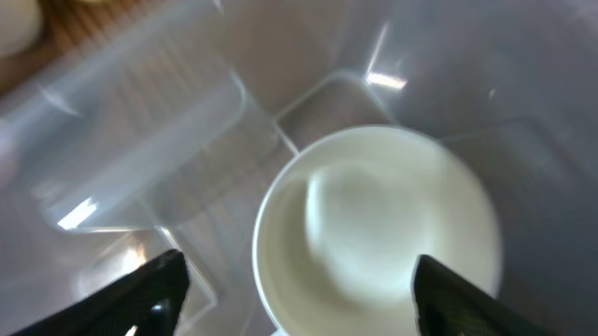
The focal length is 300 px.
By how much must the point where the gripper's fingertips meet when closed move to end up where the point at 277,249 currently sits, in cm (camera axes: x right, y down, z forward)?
(-0.9, 0.9, 6.5)

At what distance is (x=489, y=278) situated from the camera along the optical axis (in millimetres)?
153

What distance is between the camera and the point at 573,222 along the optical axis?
215 millimetres

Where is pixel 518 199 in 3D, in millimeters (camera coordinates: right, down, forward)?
(159, 23, 215)

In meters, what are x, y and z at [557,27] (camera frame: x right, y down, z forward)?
(0.195, -0.104, 0.225)

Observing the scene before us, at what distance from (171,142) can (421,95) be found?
0.178 meters

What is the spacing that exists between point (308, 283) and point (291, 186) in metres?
0.055

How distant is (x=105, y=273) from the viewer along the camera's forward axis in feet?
0.674

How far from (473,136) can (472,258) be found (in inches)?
3.88

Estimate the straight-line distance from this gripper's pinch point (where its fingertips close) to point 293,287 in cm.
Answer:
7.1

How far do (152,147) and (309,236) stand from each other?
98 millimetres

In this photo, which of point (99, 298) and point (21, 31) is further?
point (21, 31)

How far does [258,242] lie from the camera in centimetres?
15.1

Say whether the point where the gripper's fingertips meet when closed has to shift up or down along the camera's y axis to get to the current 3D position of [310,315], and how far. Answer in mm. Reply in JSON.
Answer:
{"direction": "down", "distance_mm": 44}

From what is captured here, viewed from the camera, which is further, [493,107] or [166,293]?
[493,107]

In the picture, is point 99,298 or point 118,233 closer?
point 99,298

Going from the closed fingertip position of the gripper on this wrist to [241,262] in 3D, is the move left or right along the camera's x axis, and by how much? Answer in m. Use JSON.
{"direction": "left", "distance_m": 0.037}

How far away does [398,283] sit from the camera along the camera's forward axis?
0.581 feet

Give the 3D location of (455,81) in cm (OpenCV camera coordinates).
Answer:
(11.7, -6.2, 22.1)

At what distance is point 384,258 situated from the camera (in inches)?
7.02

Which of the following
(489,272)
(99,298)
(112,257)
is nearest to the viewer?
(99,298)

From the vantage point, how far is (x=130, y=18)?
220 mm

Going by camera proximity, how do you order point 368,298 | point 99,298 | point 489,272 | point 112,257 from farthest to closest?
point 112,257 > point 368,298 > point 489,272 > point 99,298

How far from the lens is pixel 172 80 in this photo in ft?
0.715

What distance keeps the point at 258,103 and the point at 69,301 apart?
188 mm

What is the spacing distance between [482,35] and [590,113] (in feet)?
0.318

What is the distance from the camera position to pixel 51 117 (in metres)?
0.213
